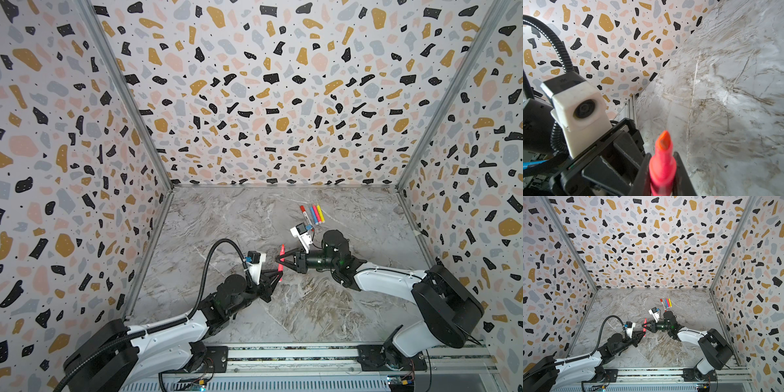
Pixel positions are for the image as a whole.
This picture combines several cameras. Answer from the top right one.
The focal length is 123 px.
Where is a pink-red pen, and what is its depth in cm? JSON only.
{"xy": [662, 162], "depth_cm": 6.0}
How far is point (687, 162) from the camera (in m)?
0.26
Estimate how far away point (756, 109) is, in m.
0.22
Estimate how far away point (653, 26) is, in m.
0.58
